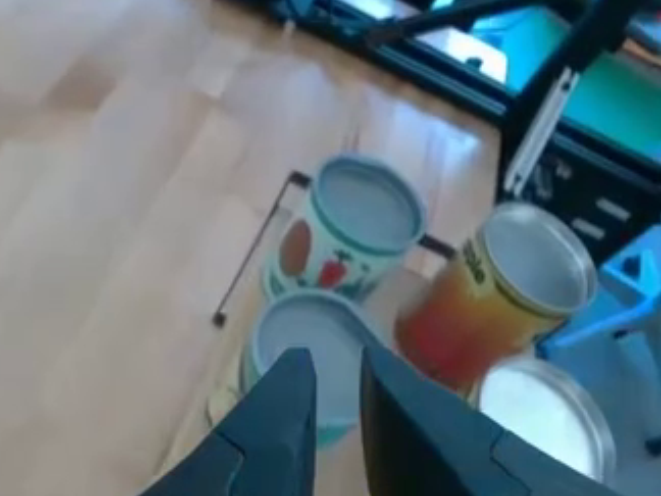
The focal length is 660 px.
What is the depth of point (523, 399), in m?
0.28
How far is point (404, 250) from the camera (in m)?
0.34
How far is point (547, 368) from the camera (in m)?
0.30
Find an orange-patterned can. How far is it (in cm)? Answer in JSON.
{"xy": [517, 282], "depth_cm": 32.5}
